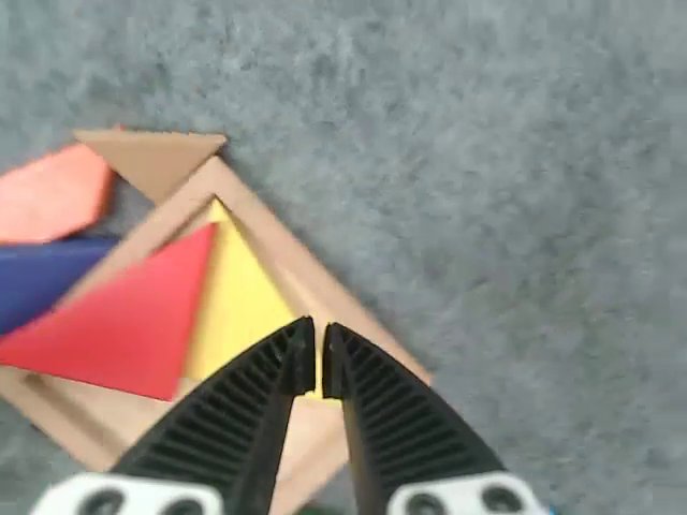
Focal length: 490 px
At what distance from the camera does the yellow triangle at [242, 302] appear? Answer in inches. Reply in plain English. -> The yellow triangle at [242, 302] is at a depth of 7.9 in.
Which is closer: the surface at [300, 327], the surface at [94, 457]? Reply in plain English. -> From the camera's viewpoint, the closer of the surface at [300, 327] and the surface at [94, 457] is the surface at [300, 327].
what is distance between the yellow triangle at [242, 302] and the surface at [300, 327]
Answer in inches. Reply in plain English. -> The real-world distance between the yellow triangle at [242, 302] and the surface at [300, 327] is approximately 3.2 in.
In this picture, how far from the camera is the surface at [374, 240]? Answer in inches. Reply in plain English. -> From the look of it, the surface at [374, 240] is 8.1 in from the camera.
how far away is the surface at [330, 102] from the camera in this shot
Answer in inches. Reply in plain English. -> In camera coordinates, the surface at [330, 102] has a depth of 7.8 in.
